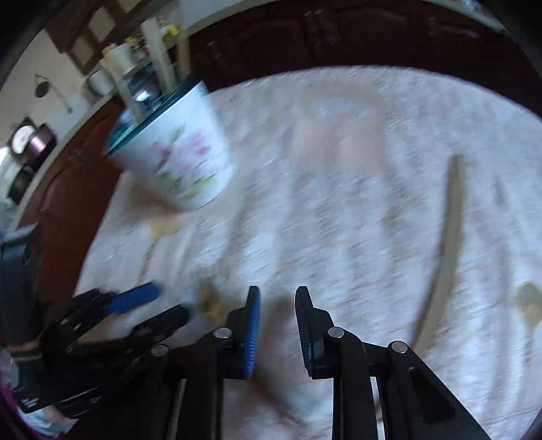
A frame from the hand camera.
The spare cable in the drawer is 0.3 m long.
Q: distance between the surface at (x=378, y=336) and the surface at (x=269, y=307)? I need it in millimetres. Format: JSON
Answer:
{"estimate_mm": 65}
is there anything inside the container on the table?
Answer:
Yes, some utensils
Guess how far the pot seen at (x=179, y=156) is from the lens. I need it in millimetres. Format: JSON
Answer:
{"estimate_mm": 133}
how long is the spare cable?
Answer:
0.3 m
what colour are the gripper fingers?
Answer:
Black
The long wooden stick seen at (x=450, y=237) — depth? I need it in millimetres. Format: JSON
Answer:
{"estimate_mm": 99}
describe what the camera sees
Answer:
A black gripper reaches over a pale patterned tabletop with a flower-decorated utensil holder and a long thin stick on it, with kitchen cabinets behind.
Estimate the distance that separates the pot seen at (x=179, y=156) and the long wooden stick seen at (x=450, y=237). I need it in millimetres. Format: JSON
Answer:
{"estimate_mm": 194}
